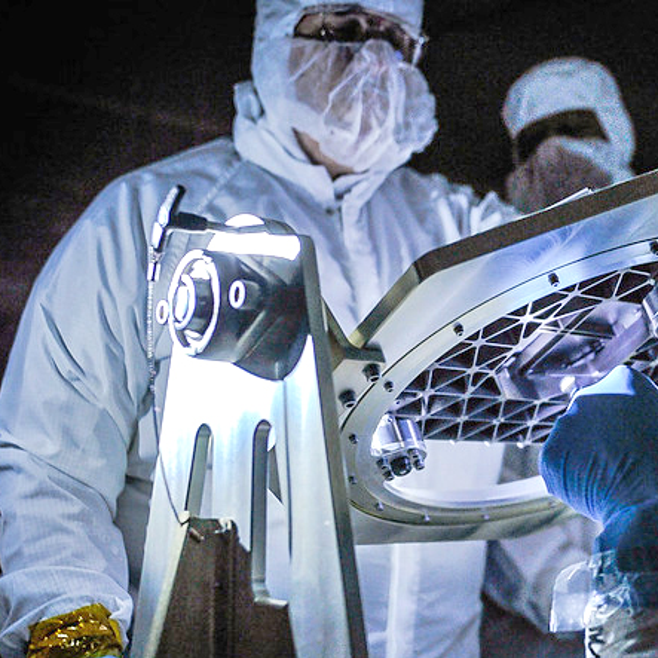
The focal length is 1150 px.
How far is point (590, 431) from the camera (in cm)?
95.0
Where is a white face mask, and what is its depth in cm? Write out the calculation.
Position in the image: (345, 100)
Edges: (253, 66), (434, 131)
Size in the image = √((434 − 253)² + (131 − 66)²) = 192 px
Physical size ≈ 26.6 cm
Depth = focal length × physical size ÷ size in the image = 1150 × 26.6 ÷ 192 = 159.3 cm
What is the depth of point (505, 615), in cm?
174.3
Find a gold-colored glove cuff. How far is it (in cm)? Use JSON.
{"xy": [70, 640], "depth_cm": 122.4}
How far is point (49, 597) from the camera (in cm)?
125.1
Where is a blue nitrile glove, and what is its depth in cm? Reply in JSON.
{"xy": [633, 476], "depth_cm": 92.9}
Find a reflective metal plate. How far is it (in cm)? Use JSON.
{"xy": [593, 321], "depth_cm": 107.6}
